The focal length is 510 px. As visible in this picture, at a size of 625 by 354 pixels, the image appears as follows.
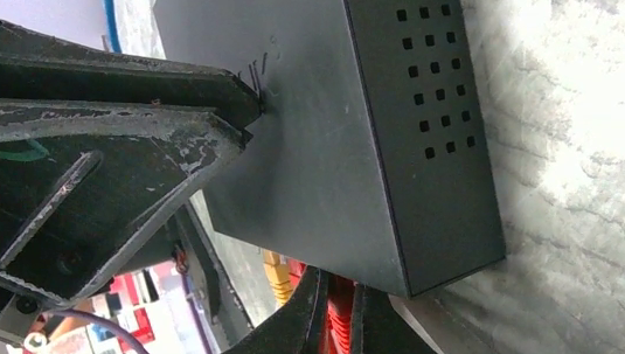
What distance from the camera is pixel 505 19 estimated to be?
0.087 meters

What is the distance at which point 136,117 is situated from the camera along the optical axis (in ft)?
0.400

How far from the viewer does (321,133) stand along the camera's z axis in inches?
4.23

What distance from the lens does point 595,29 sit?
0.072 metres

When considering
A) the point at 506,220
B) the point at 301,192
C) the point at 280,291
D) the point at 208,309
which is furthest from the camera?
the point at 208,309

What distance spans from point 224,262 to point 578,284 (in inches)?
11.86

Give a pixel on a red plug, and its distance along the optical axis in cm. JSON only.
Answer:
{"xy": [337, 324], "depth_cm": 9.5}

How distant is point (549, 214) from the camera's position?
0.286 feet

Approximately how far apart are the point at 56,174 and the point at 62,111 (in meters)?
0.019

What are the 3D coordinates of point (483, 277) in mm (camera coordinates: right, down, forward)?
(38, 22, 108)

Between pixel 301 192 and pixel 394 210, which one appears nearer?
pixel 394 210

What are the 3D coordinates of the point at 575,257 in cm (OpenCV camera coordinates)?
(4.6, 1.4, 8.4)

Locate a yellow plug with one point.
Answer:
(276, 273)

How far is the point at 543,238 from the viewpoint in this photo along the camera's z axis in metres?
0.090

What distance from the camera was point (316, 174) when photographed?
0.115 metres

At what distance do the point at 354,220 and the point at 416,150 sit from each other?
21mm

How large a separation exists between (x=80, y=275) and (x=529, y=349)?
12.7cm

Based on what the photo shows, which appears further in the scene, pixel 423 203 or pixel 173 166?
pixel 173 166

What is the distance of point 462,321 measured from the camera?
0.394ft
